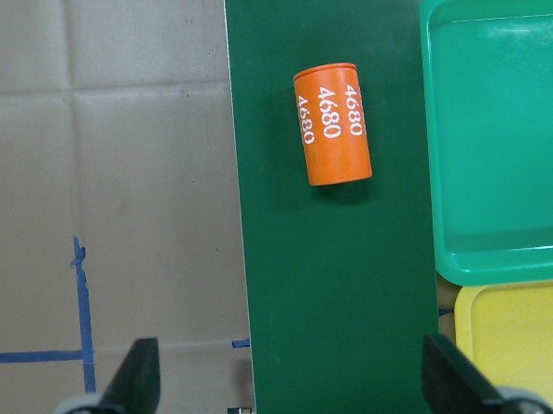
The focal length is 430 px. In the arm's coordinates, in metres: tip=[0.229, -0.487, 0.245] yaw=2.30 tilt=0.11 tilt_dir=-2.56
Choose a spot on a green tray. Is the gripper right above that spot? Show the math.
Green tray: at (488, 31)
Going straight down, the gripper lands at: (269, 268)
Error right in the picture ≈ 0.209 m
Error up in the picture ≈ 0.204 m
Picture right, in the arm's axes = (cos(yaw), sin(yaw)) = (cos(2.30), sin(2.30)) = (-0.666, 0.746)
Picture up, in the arm's axes = (-sin(yaw), cos(yaw)) = (-0.746, -0.666)
Move = error right × picture right + error up × picture up = 0.209 × (-0.666, 0.746) + 0.204 × (-0.746, -0.666) = (-0.291, 0.020) m
Target = tip + move = (0.229, -0.487) + (-0.291, 0.020) = (-0.062, -0.467) m
Distance to move = √((-0.291)² + 0.020²) = 0.292 m
Lined up (within 0.02 m)? 0.292 ≥ 0.02, so no
